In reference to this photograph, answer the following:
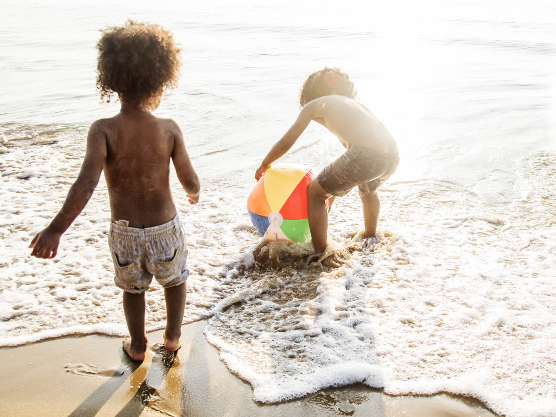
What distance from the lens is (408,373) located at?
9.99 feet

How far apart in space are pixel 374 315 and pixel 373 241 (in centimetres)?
119

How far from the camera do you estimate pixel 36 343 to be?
346 cm

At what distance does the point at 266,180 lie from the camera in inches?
172

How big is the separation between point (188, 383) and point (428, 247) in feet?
8.48

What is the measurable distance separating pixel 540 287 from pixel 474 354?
1113mm

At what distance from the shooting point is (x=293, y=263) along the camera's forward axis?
171 inches

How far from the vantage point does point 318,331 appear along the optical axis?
3.49 m

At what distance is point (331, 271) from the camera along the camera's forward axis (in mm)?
4256

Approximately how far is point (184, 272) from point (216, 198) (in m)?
2.90

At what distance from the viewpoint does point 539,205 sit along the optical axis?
17.5 feet

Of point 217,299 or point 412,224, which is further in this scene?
point 412,224

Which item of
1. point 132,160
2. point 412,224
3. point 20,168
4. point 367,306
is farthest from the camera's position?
point 20,168

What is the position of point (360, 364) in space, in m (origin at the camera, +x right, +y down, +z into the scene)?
(0.51, 0.96, 3.10)

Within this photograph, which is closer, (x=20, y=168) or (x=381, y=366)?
(x=381, y=366)

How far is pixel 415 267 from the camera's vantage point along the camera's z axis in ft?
14.1

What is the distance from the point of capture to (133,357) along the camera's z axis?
317 cm

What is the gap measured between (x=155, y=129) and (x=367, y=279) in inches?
87.0

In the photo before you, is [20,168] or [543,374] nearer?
[543,374]

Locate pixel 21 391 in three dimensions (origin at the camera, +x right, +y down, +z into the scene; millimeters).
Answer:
(-1458, 1042, 2963)

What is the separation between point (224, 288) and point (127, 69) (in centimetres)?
199

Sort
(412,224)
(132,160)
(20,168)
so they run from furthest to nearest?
1. (20,168)
2. (412,224)
3. (132,160)

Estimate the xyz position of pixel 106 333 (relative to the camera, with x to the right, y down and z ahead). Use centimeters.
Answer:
(-117, 85, 353)
